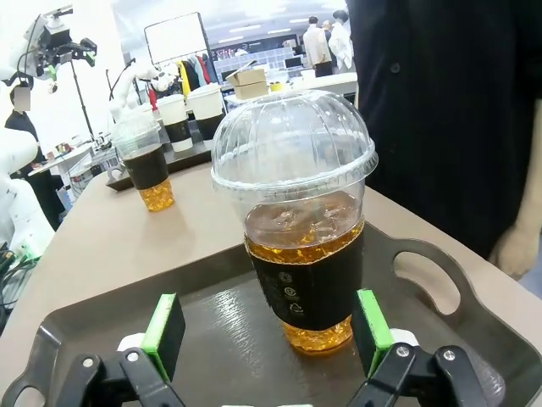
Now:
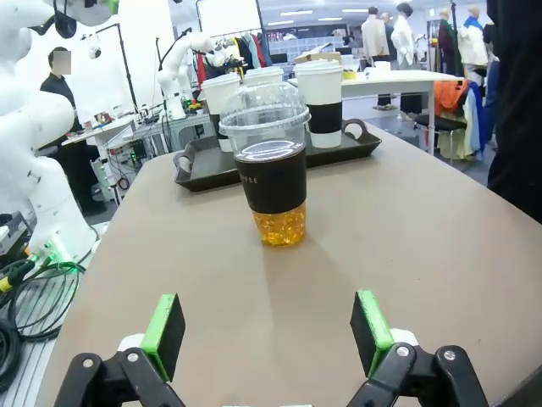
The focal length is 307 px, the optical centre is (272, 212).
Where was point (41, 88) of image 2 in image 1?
[6, 124]
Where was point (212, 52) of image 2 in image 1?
[157, 78]
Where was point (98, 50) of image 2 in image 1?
[55, 85]
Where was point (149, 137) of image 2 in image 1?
[106, 162]
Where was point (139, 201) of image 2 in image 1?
[85, 202]
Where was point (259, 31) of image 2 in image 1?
[204, 52]
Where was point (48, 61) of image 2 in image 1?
[10, 99]
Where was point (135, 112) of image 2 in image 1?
[91, 140]
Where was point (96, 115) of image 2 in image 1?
[57, 146]
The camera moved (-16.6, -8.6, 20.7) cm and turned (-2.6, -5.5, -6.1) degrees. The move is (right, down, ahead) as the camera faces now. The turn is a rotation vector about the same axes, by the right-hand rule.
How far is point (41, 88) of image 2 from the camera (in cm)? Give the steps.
Match in image 1: (6, 124)
Lens distortion: too large to triangulate
Depth ~ 193.9 cm
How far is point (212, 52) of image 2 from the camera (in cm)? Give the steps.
Match in image 1: (157, 78)
Lens distortion: too large to triangulate
Depth ~ 220.5 cm
